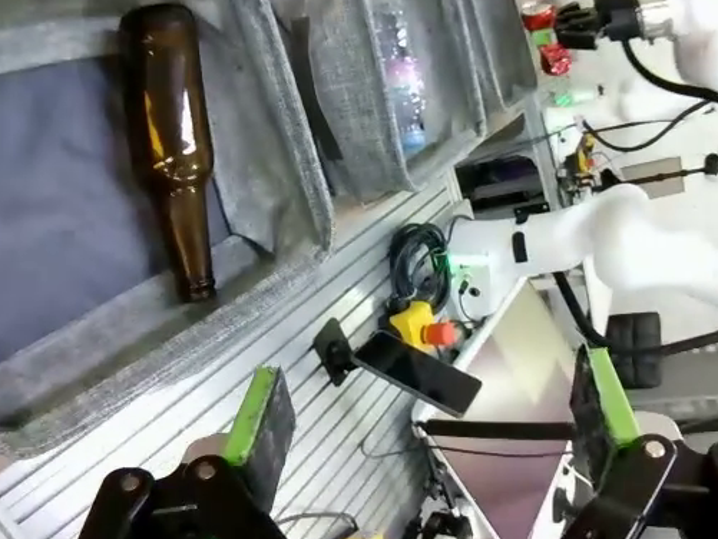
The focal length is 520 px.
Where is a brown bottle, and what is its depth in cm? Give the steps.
Position in the image: (159, 45)
Edges: (134, 158), (211, 148)
Span in pixels = √((211 − 134)² + (158 − 148)²) = 78 px
Physical span ≈ 5.1 cm
Distance = focal length × physical span ÷ span in pixels = 520 × 5.1 ÷ 78 = 34.0 cm
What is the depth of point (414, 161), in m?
0.554
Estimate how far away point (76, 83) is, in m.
0.297
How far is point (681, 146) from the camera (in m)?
2.406
